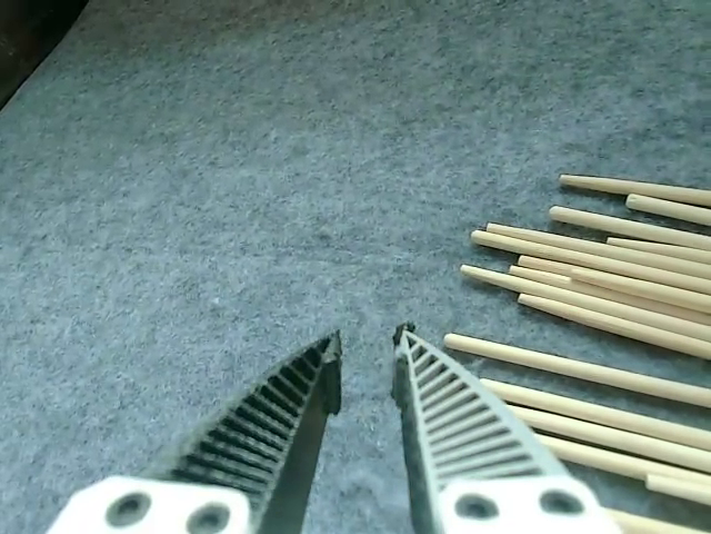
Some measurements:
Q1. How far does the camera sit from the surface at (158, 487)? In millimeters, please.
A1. Depth: 76 mm.

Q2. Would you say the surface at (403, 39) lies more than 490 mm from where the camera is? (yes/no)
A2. No

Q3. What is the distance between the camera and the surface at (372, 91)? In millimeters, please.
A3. 288 mm, roughly.

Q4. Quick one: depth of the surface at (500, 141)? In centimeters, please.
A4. About 23.8 cm.

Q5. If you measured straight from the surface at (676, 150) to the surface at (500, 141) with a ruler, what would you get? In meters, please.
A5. Approximately 0.071 m.

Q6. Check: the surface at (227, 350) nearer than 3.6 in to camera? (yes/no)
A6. No

